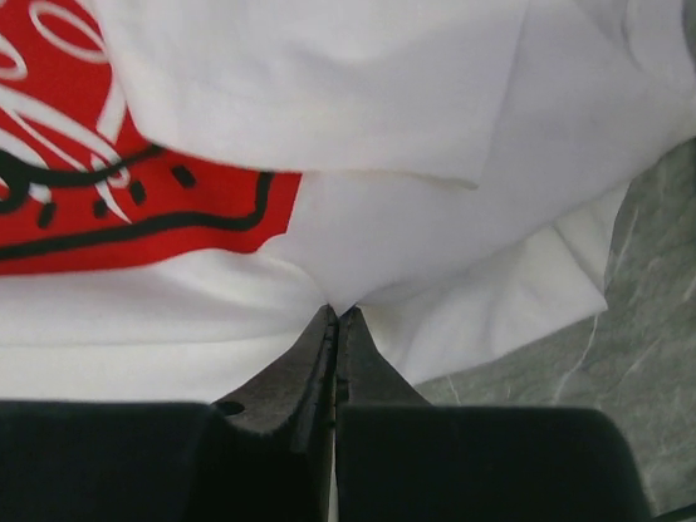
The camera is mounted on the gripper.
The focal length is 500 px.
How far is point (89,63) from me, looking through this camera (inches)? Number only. 7.1
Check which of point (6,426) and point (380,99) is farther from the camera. point (380,99)
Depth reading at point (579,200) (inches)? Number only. 7.3
